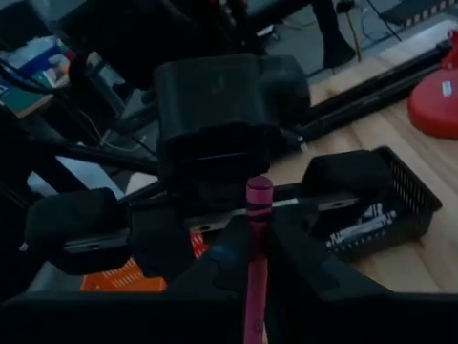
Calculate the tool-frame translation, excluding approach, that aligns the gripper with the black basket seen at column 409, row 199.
Right by 0.187m / down by 0.089m
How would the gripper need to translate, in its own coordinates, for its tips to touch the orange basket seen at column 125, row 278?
Left by 0.172m / down by 0.271m / forward by 0.301m
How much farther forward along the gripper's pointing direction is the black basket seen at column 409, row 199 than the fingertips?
About 0.207m
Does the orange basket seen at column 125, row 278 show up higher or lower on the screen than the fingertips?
Lower
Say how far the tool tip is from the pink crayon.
About 0.017m
